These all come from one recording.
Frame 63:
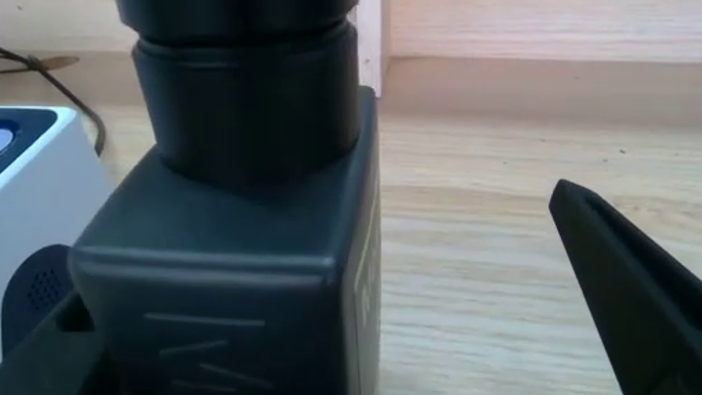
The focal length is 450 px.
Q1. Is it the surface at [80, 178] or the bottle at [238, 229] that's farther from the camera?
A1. the surface at [80, 178]

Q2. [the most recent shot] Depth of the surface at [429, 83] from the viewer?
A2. 370 mm

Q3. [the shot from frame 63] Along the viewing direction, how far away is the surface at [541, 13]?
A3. 389 mm

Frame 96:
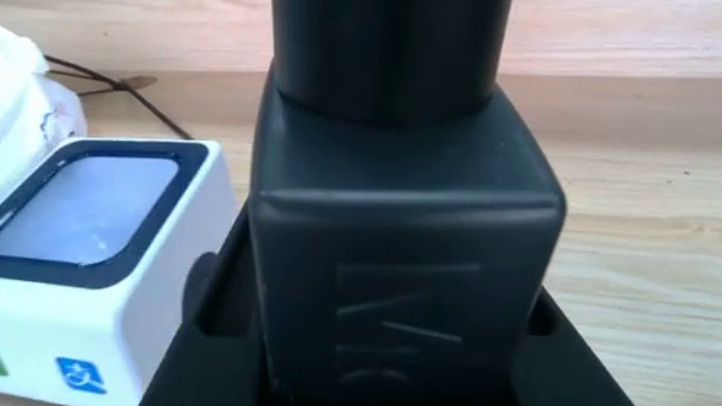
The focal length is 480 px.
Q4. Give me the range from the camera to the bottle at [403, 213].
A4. 55 mm

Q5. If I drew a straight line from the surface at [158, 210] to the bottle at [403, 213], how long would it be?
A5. 161 mm

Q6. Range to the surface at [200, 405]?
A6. 66 mm

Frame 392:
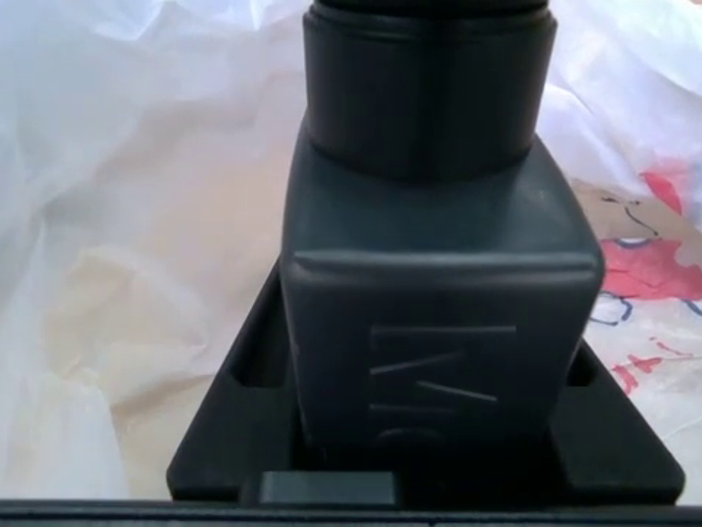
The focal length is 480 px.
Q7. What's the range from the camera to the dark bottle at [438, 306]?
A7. 55 mm

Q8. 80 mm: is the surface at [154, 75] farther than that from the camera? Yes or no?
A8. yes

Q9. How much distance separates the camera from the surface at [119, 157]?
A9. 149 mm

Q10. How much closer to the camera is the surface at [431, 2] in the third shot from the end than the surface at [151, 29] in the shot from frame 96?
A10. 125 mm

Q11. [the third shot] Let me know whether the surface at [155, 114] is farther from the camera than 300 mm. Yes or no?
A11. no

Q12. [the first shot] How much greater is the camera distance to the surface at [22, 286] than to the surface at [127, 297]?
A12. 96 mm

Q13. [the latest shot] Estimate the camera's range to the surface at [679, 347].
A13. 161 mm

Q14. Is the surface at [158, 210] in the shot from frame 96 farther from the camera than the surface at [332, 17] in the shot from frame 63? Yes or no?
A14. yes

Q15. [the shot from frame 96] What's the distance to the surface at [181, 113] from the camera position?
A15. 442 mm

